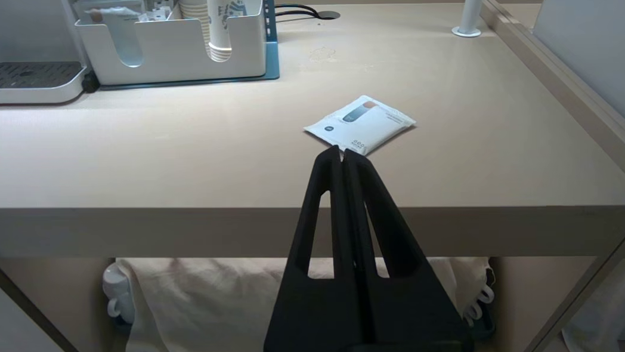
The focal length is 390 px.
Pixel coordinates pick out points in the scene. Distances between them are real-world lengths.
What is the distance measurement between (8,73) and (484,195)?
0.74 metres

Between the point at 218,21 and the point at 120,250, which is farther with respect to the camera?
the point at 218,21

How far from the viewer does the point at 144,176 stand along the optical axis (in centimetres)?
47.0

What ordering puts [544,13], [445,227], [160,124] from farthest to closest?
1. [544,13]
2. [160,124]
3. [445,227]

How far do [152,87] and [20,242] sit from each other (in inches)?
11.57

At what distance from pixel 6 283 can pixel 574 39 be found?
3.065ft

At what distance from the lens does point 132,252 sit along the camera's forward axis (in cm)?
48.9

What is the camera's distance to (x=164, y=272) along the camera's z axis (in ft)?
2.44

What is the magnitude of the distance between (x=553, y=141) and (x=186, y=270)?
646mm

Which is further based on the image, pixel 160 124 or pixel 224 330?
pixel 224 330

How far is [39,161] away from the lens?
499 millimetres

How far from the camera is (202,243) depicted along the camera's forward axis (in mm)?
470

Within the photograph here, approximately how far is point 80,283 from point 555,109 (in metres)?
0.84

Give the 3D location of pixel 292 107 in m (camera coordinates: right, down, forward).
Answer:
(-0.031, -0.102, 0.581)

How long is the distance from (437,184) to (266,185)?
197 mm

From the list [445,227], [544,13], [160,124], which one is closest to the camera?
[445,227]

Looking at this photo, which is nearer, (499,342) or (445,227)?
(445,227)

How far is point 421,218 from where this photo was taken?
435mm

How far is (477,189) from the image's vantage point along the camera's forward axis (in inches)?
17.50

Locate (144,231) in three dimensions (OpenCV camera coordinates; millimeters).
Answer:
(-200, 66, 460)

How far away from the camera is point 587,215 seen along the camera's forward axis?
43.8 centimetres

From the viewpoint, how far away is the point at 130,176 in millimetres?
471

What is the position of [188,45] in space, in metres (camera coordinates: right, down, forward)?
(-0.192, -0.201, 0.602)
